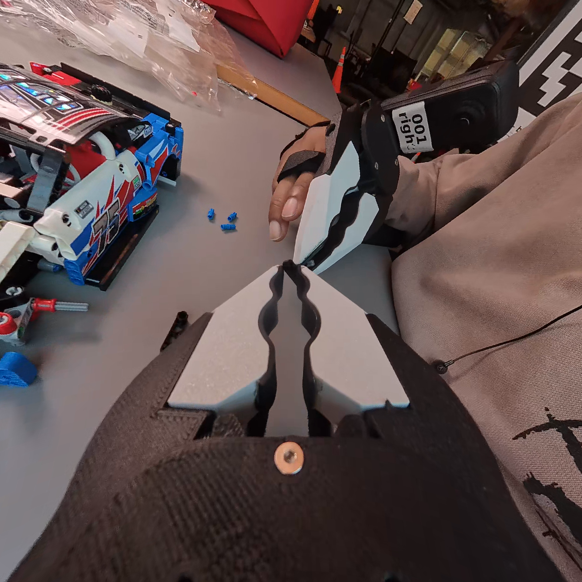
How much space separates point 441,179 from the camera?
1.157ft

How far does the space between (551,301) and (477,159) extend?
0.802 feet

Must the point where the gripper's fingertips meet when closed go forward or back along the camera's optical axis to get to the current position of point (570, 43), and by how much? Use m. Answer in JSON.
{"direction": "forward", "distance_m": 0.328}

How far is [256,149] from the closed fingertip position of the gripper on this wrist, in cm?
32.1

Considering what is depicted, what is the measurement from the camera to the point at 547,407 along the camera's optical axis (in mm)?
161

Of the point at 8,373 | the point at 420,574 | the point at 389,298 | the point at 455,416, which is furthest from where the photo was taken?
the point at 389,298

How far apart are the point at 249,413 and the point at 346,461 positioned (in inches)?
1.26

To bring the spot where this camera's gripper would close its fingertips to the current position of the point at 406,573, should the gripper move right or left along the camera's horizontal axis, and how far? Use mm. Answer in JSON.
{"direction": "right", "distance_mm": 18}

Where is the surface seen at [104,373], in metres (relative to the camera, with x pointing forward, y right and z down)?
(0.137, -0.105, 0.046)

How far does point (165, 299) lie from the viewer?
178 mm

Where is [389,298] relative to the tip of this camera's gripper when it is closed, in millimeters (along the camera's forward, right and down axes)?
(142, 119, 24)

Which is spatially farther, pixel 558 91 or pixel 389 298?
pixel 558 91

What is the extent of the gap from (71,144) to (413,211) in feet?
1.190

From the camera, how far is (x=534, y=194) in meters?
0.232

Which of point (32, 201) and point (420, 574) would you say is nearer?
point (420, 574)

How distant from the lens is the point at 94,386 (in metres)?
0.132

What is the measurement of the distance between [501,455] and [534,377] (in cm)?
6.0

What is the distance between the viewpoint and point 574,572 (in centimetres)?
14.9

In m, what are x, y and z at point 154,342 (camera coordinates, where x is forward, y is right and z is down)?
(0.157, -0.088, 0.033)

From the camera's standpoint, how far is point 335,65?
4.695 meters

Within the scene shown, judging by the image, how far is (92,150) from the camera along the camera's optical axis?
163 millimetres

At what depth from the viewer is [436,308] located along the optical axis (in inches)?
9.83

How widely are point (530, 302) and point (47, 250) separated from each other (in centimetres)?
32.5

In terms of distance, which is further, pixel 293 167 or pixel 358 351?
pixel 293 167

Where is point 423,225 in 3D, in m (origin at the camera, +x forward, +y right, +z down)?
(0.366, 0.199, -0.099)

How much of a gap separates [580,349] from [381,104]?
23.9 cm

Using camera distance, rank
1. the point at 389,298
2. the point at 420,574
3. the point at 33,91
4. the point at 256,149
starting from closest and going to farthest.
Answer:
the point at 420,574 < the point at 33,91 < the point at 389,298 < the point at 256,149
